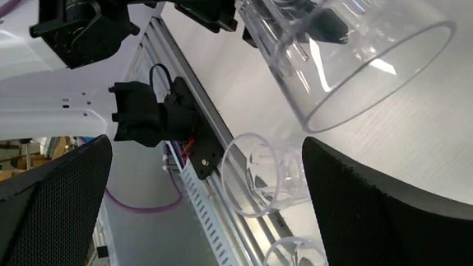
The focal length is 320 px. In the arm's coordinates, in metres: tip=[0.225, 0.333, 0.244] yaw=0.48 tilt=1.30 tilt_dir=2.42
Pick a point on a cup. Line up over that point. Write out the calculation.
Cup: pixel (350, 39)
Where the gripper would land: (410, 163)
Error right in the image ≈ 0.055 m, after correcting for the viewing angle (in raw pixels, the point is left of the landing spot)
Error up in the image ≈ 0.042 m
Image right, in the arm's axes = (cos(yaw), sin(yaw)) = (cos(0.48), sin(0.48)) = (0.887, 0.462)
Image up, in the arm's axes = (-sin(yaw), cos(yaw)) = (-0.462, 0.887)
Move = error right × image right + error up × image up = 0.055 × (0.887, 0.462) + 0.042 × (-0.462, 0.887) = (0.029, 0.063) m
Target = tip + move = (0.225, 0.333) + (0.029, 0.063) = (0.254, 0.396) m
Length of the move = √(0.029² + 0.063²) = 0.069 m
Lined up already (within 0.02 m)? 0.069 ≥ 0.02, so no
